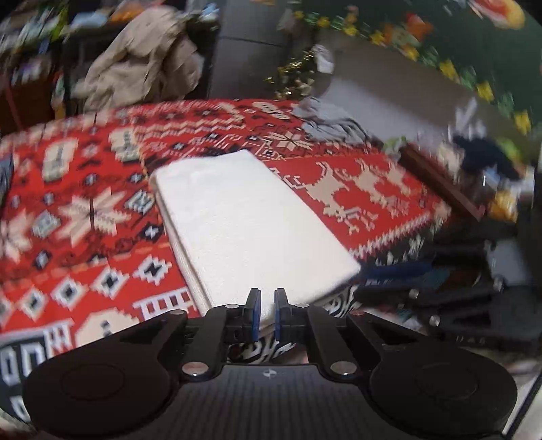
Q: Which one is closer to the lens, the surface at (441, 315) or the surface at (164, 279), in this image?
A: the surface at (441, 315)
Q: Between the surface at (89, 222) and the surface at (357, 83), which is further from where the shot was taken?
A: the surface at (357, 83)
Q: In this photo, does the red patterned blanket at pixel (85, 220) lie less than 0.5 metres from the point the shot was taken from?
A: yes
